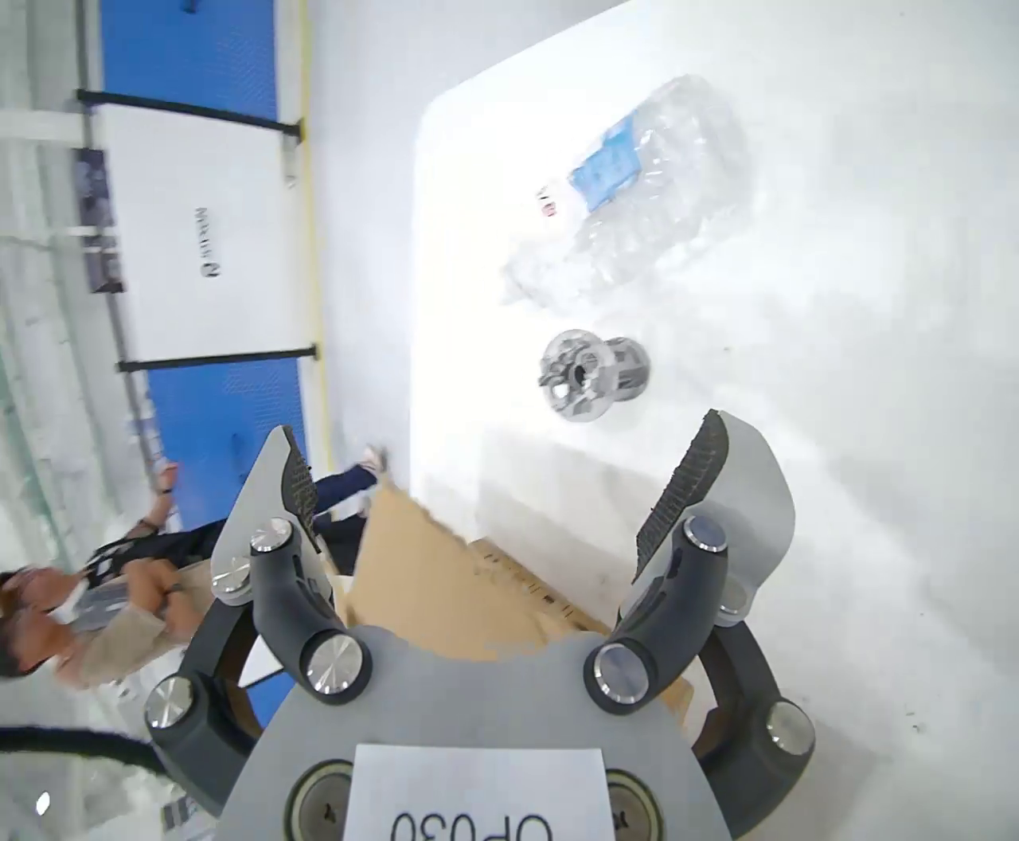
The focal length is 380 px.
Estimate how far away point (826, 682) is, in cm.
18.4
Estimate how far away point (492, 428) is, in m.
0.388
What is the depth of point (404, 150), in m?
1.548
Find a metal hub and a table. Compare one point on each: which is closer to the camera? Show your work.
Metal hub: pixel (593, 373), depth: about 21.9 cm
Table: pixel (877, 319), depth: about 15.5 cm
Depths: 15.5 < 21.9
Closer: table
